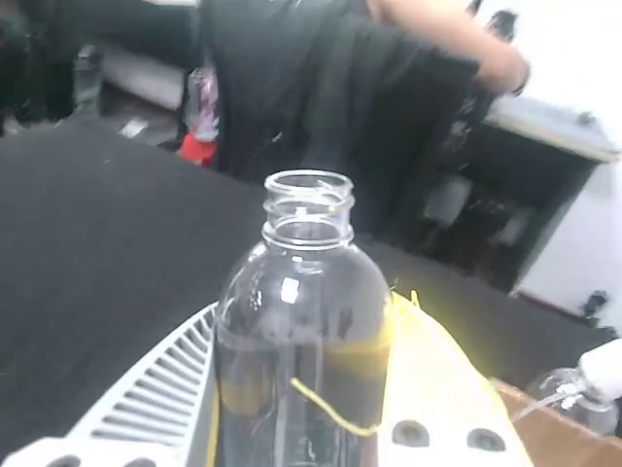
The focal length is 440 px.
Query: Where along the depth axis is the spot at (x=17, y=222), counting from the camera?
A) 26.2 cm B) 38.5 cm C) 17.8 cm
Result: B
Query: Where along the depth axis is the spot at (x=301, y=407), counting from the camera?
A) 5.0 cm B) 1.4 cm C) 9.4 cm D) 2.6 cm
Result: C
Query: Where along the depth axis is the spot at (x=598, y=194), counting from the camera?
A) 315.6 cm B) 154.1 cm
Result: B
Query: Where along the depth axis is the spot at (x=216, y=243), counting from the camera?
A) 78.3 cm B) 23.1 cm C) 42.6 cm
Result: C
Query: Where along the depth axis is the spot at (x=532, y=274), counting from the camera?
A) 175.0 cm B) 91.9 cm
Result: A
